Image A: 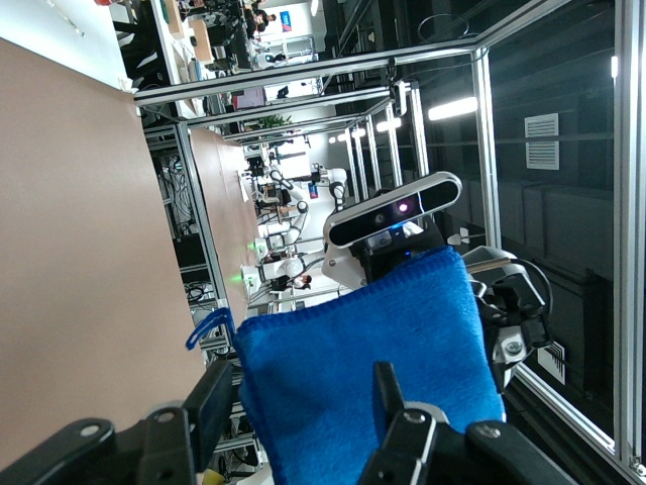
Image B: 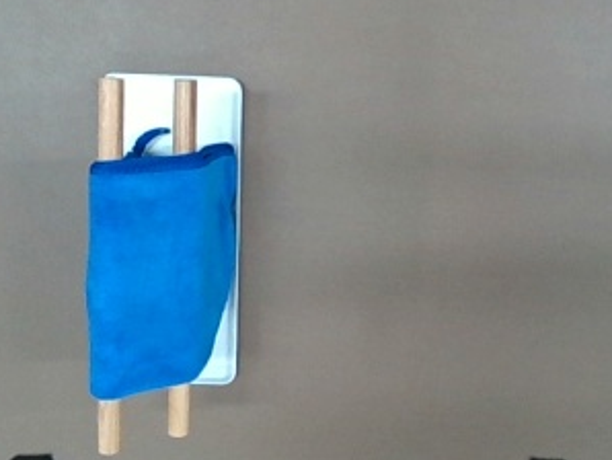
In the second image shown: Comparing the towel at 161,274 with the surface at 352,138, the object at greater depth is the surface at 352,138.
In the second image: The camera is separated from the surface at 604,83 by 61.3 cm.
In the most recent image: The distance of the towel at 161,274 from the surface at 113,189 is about 6.3 cm.
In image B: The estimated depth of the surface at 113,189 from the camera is 48.1 cm.
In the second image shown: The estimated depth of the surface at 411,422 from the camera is 65.8 cm.
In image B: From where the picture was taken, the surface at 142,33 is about 60.1 cm away.
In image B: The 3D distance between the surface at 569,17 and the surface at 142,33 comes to 32.8 cm.
